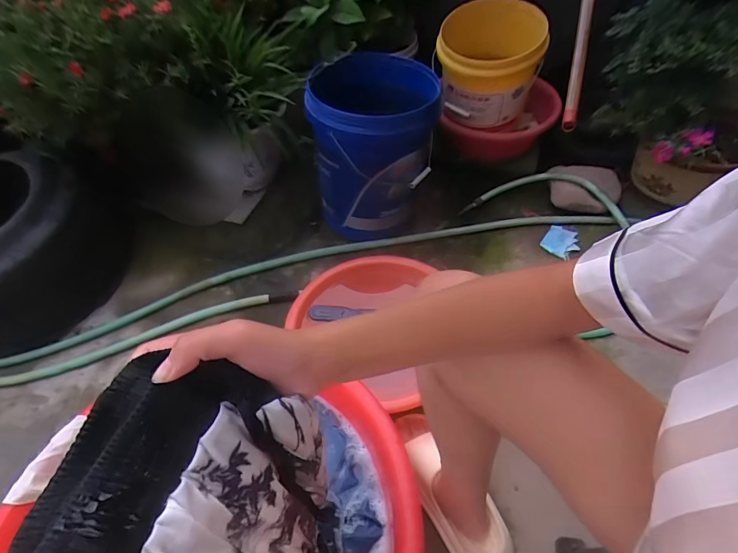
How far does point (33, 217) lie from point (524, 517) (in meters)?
1.13

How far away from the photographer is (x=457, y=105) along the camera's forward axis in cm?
104.6

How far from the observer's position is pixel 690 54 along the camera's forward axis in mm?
809

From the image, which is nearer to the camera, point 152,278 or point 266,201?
point 152,278

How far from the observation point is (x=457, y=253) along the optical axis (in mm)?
1074

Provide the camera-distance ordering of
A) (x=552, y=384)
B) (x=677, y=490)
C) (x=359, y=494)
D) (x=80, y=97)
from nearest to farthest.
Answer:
(x=677, y=490) → (x=552, y=384) → (x=359, y=494) → (x=80, y=97)

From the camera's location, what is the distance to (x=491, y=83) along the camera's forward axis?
963mm

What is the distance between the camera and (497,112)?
1037mm

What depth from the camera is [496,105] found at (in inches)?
40.20

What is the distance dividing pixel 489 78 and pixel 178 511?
100.7 cm

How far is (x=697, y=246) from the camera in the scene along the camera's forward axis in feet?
0.80

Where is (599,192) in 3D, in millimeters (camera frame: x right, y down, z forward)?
(597, -217, 1062)

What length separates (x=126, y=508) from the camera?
0.673 feet

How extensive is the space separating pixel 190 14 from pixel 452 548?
1.21m

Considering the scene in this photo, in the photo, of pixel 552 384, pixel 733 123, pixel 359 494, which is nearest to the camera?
pixel 552 384

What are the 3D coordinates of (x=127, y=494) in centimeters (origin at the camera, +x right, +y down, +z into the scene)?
(-12.3, 11.1, 20.9)

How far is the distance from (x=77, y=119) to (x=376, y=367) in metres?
0.92

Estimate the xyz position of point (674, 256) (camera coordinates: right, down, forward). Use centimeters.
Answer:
(19.0, -1.3, 25.6)

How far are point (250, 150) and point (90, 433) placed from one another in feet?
3.19

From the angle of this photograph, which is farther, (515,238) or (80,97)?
(515,238)

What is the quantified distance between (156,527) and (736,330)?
0.33 metres

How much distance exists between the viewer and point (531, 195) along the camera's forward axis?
110.7 cm

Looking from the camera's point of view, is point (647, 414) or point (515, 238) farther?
point (515, 238)
